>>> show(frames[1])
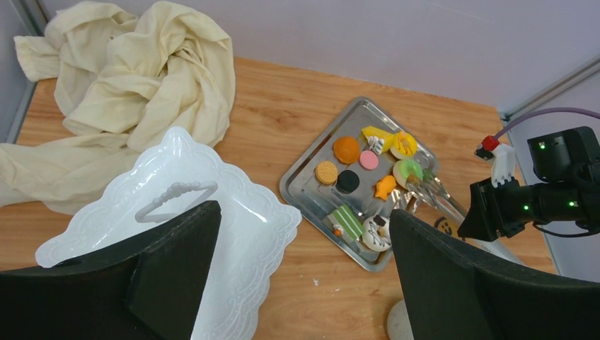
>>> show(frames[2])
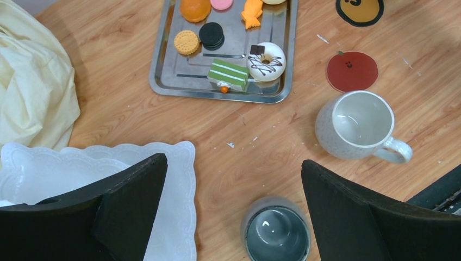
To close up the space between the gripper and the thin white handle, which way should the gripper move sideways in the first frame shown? Left.
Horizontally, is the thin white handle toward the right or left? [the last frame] Right.
